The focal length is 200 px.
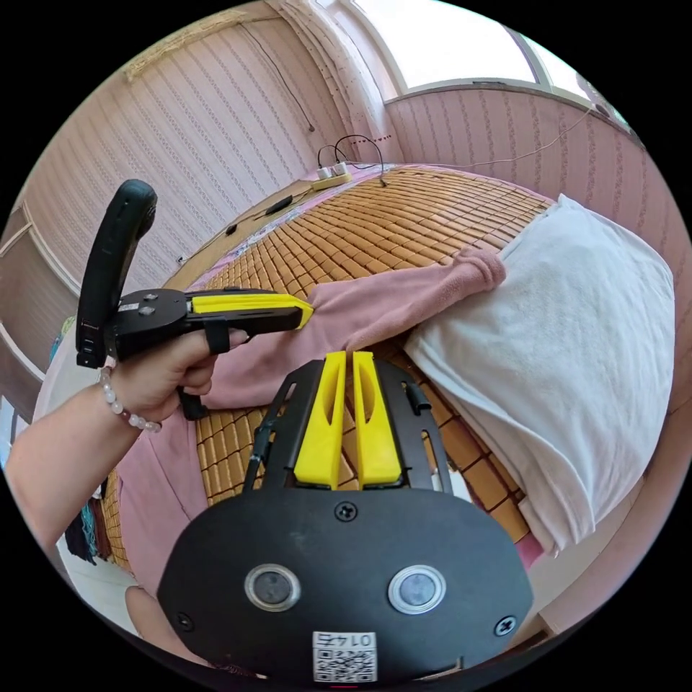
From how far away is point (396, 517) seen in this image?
42 millimetres

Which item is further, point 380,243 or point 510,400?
point 380,243

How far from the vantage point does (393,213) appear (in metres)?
0.394

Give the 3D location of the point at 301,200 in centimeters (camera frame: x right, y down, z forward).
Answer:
(-21.6, -72.1, 77.8)

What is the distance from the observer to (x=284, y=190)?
1.179 m

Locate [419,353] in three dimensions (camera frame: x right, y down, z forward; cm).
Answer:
(7.0, 0.0, 18.9)

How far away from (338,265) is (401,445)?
0.347 m

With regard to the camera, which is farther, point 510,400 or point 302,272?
point 302,272

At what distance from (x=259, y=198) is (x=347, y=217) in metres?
1.464

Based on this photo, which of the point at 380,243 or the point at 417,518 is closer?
the point at 417,518

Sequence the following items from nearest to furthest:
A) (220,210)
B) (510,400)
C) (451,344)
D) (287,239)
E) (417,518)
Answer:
(417,518) → (510,400) → (451,344) → (287,239) → (220,210)

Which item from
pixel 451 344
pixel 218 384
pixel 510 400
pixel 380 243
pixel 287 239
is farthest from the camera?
pixel 287 239

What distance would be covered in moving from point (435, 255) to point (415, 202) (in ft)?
0.827

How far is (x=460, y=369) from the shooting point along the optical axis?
0.162 m

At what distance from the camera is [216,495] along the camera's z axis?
19.4 centimetres

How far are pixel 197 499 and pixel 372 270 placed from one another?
17.10 inches

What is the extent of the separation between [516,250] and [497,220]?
0.221 metres

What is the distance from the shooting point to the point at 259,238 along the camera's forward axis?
0.665 meters

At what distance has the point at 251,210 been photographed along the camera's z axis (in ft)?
3.962

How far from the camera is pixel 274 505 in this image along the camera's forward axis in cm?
4.4

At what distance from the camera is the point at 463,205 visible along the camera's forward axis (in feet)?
1.091

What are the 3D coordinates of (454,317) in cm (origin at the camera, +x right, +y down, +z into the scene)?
(10.2, -3.4, 17.5)

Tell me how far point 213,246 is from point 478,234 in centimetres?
142.8
